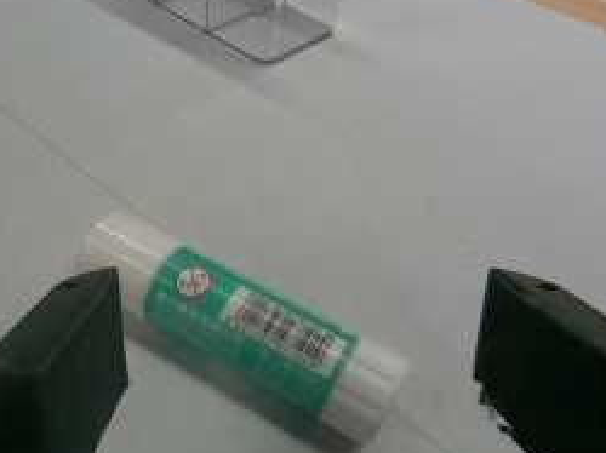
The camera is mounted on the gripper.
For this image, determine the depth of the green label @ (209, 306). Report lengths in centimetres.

14.2 centimetres

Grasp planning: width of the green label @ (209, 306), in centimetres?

2.3 centimetres

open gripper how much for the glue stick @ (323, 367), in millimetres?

24 millimetres

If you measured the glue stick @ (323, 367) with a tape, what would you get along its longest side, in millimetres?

95 millimetres

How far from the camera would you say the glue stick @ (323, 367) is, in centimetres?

13.3 centimetres

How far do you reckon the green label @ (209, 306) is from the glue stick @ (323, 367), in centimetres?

3.4 centimetres

